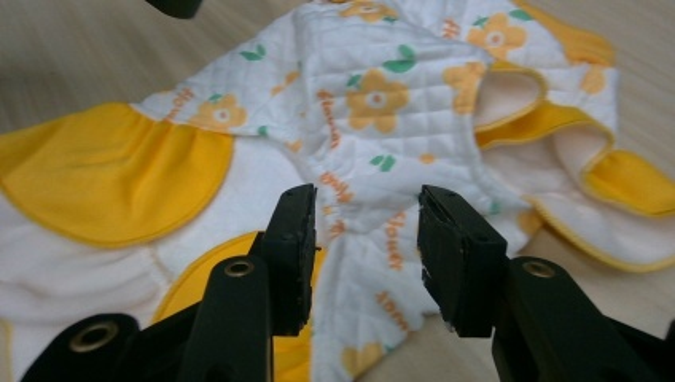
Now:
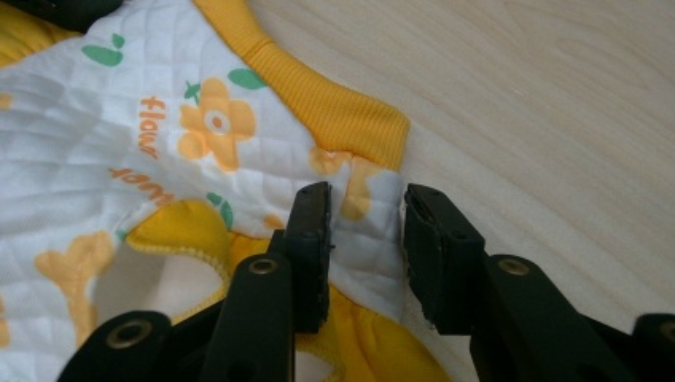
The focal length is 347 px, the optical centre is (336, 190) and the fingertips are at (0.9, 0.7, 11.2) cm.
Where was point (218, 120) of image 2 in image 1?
[497, 37]
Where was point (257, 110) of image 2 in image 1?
[528, 31]
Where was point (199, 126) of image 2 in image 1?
[481, 42]
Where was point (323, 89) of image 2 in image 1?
[567, 28]
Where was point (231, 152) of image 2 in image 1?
[502, 56]
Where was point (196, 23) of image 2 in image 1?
out of view
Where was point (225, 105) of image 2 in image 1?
[504, 29]
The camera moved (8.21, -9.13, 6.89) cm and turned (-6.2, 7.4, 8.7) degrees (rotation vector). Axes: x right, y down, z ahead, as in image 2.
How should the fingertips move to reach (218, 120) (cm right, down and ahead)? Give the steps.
Same point in image 1: (497, 37)
Lens distortion: small
Corrected for the turn = (497, 37) rotated by (6.2, -7.4, -8.7) degrees = (425, -22)
Shift in x = 425 − 218 = 207 px
Pixels from centre = 425 − 336 = 89 px
Depth = (focal length × move right − pixels from centre × move ahead) / shift = (347 × 8.21 − 89 × 6.89) / 207 = (2848.87 − 613.21) / 207 = 2235.66 / 207 = 10.8 cm
Right of the camera = (x − centre x) × depth / focal length = (218 − 336) × 10.8 / 347 = -3.7 cm
Down from the camera = (y − centre y) × depth / focal length = (120 − 190) × 10.8 / 347 = -2.2 cm
From the fingertips = (right, down, depth) − fingertips = (-3.7, -2.2, 10.8) − (0.9, 0.7, 11.2) = (-4.6, -2.9, -0.4) cm
Between the fingers? no
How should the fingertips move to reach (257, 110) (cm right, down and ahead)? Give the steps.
Same point in image 1: (528, 31)
Lens distortion: small
Corrected for the turn = (528, 31) rotated by (6.2, -7.4, -8.7) degrees = (454, -31)
Shift in x = 454 − 257 = 197 px
Pixels from centre = 454 − 336 = 118 px
Depth = (focal length × move right − pixels from centre × move ahead) / shift = (347 × 8.21 − 118 × 6.89) / 197 = (2848.87 − 813.02) / 197 = 2035.85 / 197 = 10.3 cm
Right of the camera = (x − centre x) × depth / focal length = (257 − 336) × 10.3 / 347 = -2.3 cm
Down from the camera = (y − centre y) × depth / focal length = (110 − 190) × 10.3 / 347 = -2.4 cm
From the fingertips = (right, down, depth) − fingertips = (-2.3, -2.4, 10.3) − (0.9, 0.7, 11.2) = (-3.2, -3.1, -0.9) cm
Between the fingers? no
